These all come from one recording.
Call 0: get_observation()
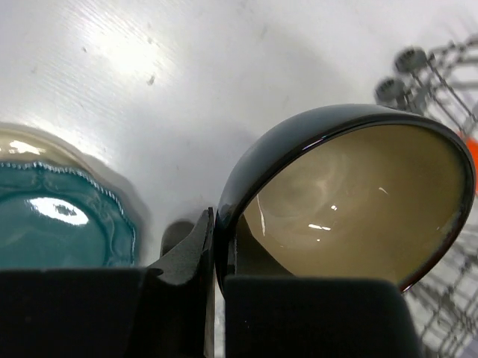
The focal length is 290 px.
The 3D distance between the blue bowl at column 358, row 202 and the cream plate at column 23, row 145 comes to 12.3 inches.
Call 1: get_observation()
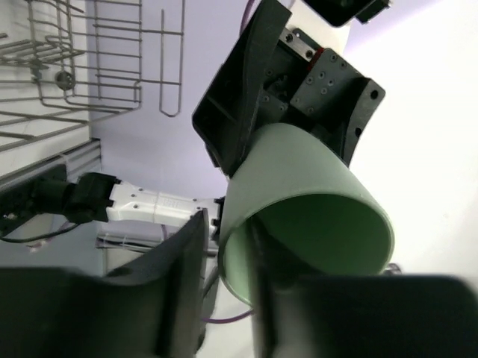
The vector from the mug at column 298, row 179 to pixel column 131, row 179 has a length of 31.3 inches.
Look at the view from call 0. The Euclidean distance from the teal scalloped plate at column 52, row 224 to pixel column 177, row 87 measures 8.0 inches.
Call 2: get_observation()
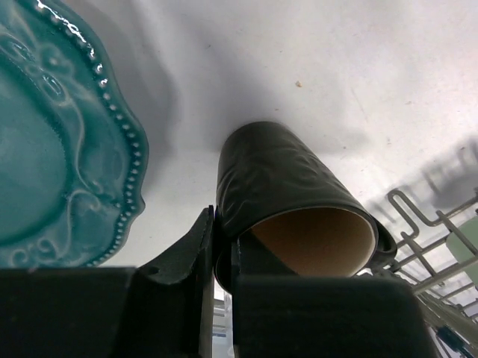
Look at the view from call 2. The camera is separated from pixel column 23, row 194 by 5.7 inches.
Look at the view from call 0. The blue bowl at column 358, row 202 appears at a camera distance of 7.1 inches.
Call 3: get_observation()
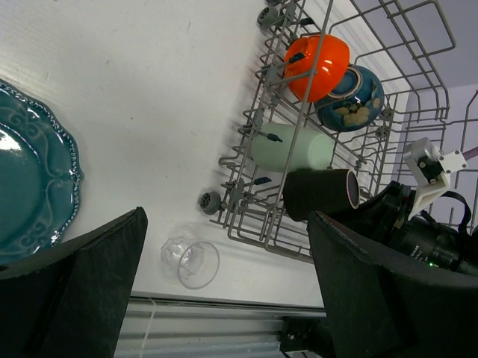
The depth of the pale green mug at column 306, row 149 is 15.1 inches.
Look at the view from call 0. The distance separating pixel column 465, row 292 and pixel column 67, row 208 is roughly 27.8 inches.
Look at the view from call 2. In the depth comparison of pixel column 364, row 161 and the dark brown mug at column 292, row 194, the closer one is the dark brown mug at column 292, row 194.
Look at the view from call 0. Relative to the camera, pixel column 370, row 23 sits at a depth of 15.1 inches.
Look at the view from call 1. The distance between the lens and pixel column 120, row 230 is 34.5 inches.
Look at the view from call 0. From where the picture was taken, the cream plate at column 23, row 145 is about 11.4 inches away.
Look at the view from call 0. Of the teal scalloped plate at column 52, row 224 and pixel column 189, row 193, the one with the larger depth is pixel column 189, row 193.
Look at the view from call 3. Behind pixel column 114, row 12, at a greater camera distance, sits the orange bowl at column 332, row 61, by 2.6 inches.
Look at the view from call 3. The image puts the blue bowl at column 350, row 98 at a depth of 18.9 inches.
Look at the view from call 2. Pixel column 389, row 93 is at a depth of 7.0 inches.
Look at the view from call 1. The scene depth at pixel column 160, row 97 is 29.9 inches.
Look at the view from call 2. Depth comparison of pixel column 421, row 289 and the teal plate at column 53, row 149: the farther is pixel column 421, row 289.
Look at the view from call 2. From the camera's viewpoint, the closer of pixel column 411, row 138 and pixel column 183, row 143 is pixel column 183, row 143.
